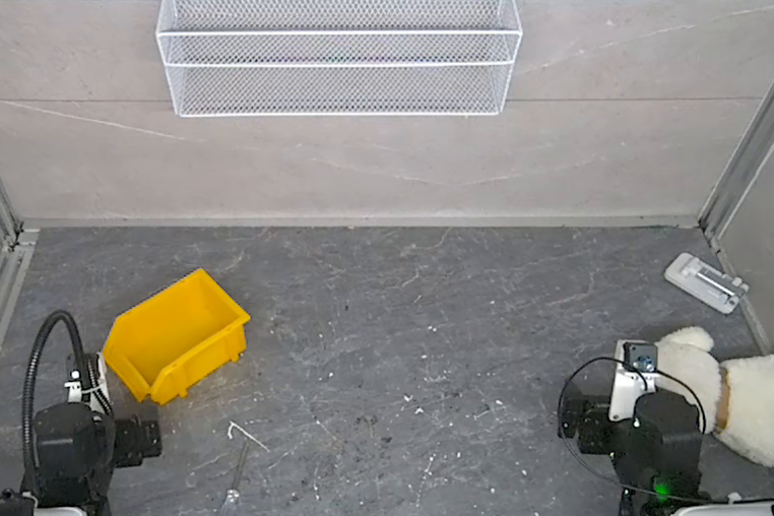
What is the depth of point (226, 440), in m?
0.980
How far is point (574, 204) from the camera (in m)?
1.245
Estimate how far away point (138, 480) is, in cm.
94.8
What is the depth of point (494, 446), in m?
0.976
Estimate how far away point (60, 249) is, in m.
1.212
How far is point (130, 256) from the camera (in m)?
1.196
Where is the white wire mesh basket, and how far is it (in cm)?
(270, 55), 102.9 cm
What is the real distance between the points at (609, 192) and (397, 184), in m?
0.358
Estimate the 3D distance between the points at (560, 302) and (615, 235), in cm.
19.2
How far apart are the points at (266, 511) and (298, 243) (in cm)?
45.6
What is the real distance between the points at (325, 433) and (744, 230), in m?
0.784
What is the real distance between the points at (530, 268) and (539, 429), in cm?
29.1
